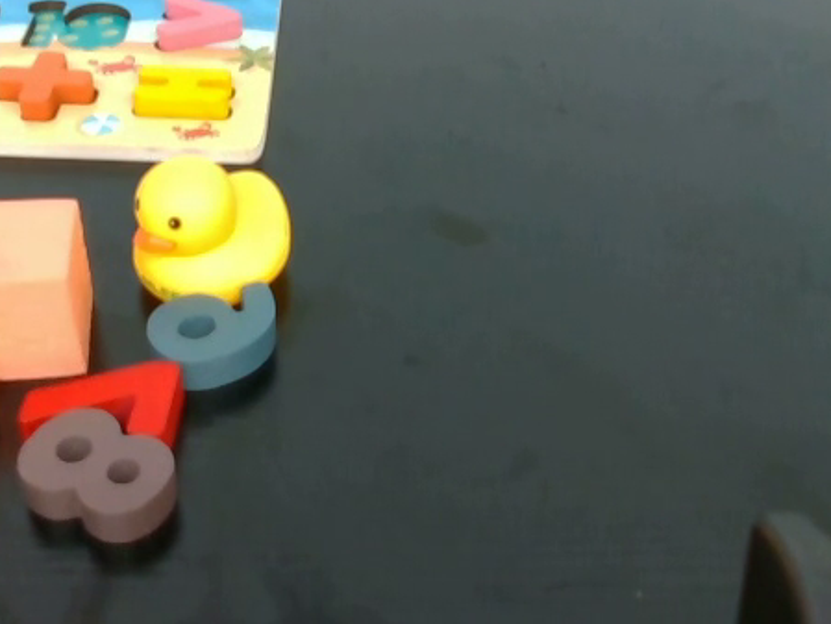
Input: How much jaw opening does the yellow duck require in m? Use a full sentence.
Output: A grasp on the yellow duck requires a jaw opening of about 0.04 m.
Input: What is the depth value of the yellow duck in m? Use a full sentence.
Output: The range from the camera to the yellow duck is 0.30 m.
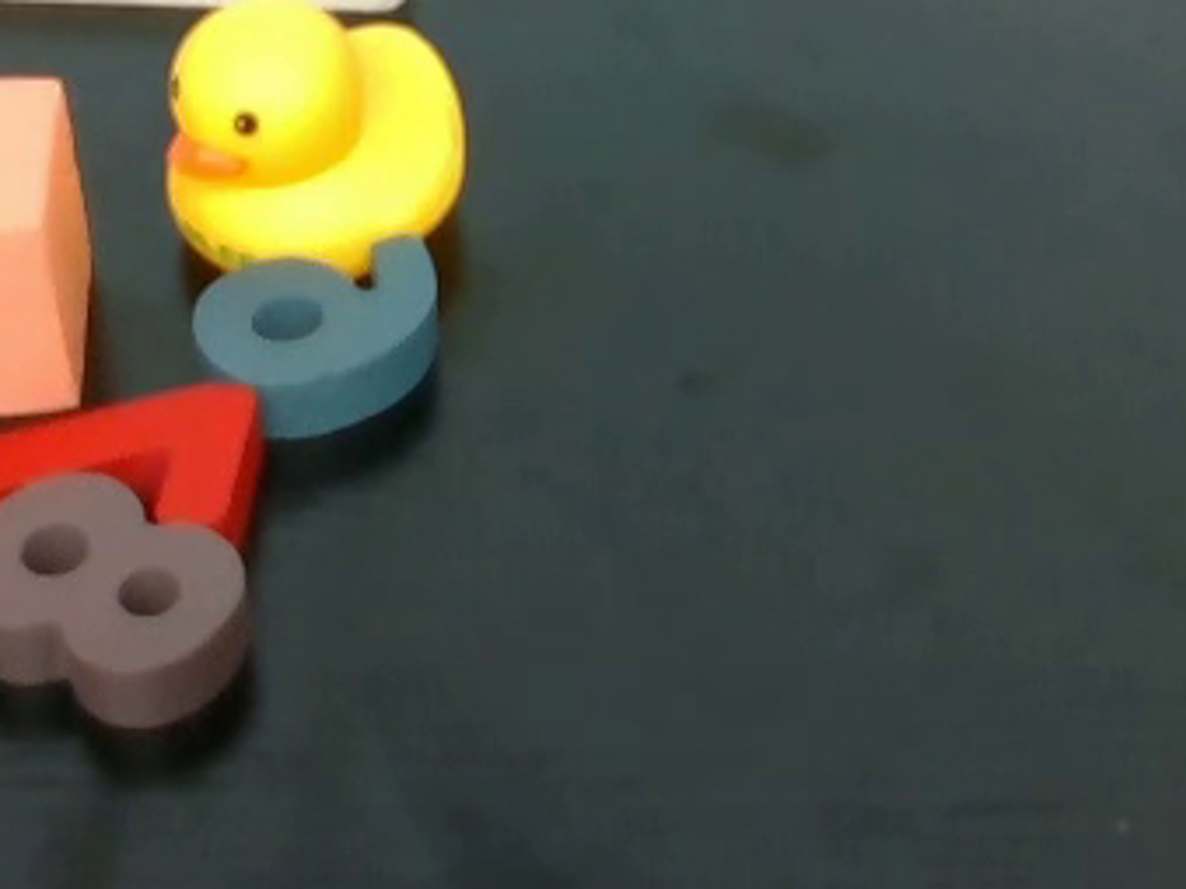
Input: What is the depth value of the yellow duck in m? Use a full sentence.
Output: The range from the camera to the yellow duck is 0.30 m.
